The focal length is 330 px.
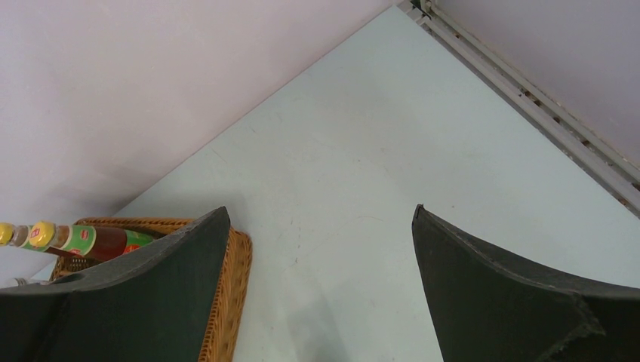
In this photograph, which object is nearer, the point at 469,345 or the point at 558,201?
the point at 469,345

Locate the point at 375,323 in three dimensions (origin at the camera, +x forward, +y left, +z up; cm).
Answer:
(40.6, -6.6, -17.9)

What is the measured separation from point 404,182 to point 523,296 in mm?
396

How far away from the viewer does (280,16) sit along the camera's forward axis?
51.6 centimetres

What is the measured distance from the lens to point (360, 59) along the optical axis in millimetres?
569

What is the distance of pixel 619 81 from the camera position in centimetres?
34.6

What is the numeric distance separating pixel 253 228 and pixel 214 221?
16.18 inches

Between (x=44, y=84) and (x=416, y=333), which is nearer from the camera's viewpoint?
(x=416, y=333)

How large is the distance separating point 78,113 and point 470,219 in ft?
1.93

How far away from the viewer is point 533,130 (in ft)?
1.36

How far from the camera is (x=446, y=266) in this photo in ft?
0.36

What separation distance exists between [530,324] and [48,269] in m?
0.92

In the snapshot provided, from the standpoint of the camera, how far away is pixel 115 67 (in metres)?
0.47

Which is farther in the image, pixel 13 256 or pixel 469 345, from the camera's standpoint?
pixel 13 256

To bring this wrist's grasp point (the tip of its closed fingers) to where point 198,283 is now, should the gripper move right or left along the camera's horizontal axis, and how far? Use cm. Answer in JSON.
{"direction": "left", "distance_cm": 4.1}

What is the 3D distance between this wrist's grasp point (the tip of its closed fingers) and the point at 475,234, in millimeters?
317

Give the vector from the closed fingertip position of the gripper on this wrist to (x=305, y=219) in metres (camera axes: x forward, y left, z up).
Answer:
(0.348, 0.025, -0.042)

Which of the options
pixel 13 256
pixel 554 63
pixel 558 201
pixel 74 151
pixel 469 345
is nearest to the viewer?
pixel 469 345

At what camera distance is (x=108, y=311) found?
64 mm

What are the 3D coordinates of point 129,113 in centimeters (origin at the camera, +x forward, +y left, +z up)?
(53.1, 31.8, 11.1)

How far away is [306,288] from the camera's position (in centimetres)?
45.9

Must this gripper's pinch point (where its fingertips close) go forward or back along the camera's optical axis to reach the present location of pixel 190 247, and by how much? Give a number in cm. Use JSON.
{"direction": "back", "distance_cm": 4.5}

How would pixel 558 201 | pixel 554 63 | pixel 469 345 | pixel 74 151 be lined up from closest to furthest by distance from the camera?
pixel 469 345
pixel 558 201
pixel 554 63
pixel 74 151

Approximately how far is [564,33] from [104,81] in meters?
0.61

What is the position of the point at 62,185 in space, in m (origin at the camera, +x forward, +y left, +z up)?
(0.581, 0.470, -0.009)

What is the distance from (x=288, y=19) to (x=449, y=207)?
0.38 meters

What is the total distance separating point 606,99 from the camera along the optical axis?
1.229ft
